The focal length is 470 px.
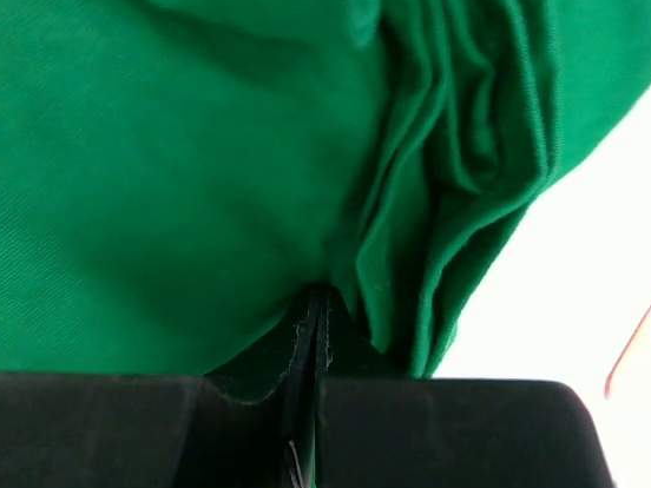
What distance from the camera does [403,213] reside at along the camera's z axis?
5.79 inches

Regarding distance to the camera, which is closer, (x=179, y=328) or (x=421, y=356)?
(x=179, y=328)

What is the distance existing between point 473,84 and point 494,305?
0.385 feet

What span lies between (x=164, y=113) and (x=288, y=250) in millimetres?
50

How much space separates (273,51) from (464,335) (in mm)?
160

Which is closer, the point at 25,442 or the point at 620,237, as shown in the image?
the point at 25,442

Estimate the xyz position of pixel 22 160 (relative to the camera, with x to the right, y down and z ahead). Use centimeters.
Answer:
(-6.4, -1.8, 9.9)

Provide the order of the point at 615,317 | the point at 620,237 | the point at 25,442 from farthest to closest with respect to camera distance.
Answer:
1. the point at 615,317
2. the point at 620,237
3. the point at 25,442

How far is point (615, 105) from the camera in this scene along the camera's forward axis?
166 mm

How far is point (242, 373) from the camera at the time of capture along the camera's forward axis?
80 millimetres

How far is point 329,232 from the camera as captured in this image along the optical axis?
139mm

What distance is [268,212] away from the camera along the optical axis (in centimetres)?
12.8

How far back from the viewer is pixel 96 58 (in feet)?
0.32

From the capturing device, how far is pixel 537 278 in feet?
0.74

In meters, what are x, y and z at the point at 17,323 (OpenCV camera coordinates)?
(-0.074, 0.019, 0.112)

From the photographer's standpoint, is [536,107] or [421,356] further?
[421,356]

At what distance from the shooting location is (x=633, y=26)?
0.511ft

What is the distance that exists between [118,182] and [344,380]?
93 mm

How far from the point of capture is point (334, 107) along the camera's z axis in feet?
0.40

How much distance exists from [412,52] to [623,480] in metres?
0.52

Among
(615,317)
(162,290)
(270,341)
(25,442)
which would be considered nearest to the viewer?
(25,442)

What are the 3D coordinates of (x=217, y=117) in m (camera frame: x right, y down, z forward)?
(-0.026, -0.031, 0.113)

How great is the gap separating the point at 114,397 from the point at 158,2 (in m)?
0.09
